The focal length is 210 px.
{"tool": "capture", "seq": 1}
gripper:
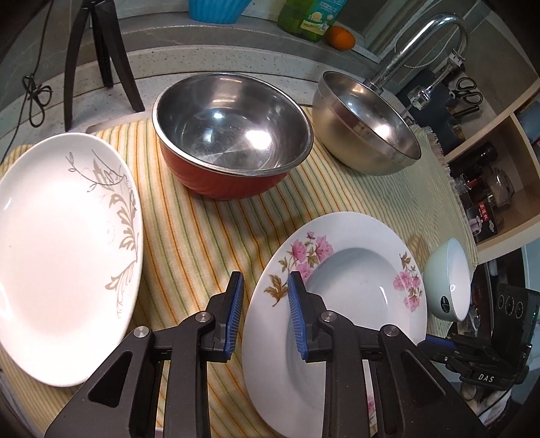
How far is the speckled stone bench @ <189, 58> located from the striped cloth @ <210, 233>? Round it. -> 28 cm
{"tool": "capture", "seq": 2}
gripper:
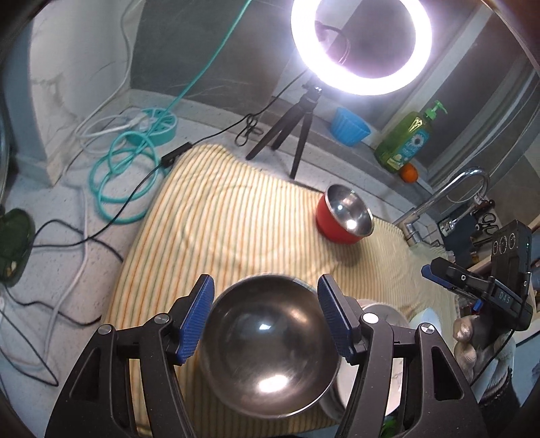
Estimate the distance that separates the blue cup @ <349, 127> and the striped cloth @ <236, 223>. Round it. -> 38 cm
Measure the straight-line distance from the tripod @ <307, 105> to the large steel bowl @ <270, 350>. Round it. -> 38 cm
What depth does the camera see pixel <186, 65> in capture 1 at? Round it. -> 23 cm
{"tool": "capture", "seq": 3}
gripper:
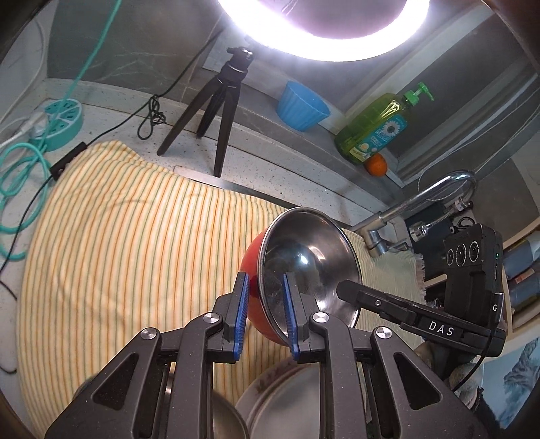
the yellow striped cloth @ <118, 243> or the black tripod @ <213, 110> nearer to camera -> the yellow striped cloth
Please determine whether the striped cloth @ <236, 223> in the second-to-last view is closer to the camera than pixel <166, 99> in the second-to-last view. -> yep
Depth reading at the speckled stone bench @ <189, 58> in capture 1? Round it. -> 23 cm
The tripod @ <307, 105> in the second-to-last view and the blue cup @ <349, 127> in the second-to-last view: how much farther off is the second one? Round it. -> 12 cm
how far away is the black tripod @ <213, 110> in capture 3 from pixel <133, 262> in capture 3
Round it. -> 25 cm
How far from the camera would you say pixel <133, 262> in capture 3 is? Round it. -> 18 cm
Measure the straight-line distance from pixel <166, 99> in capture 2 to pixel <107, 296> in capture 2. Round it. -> 44 cm
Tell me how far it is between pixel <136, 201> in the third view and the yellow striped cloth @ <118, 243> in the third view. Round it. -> 6 cm
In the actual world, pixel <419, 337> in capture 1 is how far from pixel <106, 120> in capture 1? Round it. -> 44 cm
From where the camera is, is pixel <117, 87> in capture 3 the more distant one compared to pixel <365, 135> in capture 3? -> nope
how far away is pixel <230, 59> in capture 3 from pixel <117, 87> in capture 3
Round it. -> 24 cm
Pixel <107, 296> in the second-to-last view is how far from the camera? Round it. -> 20 cm
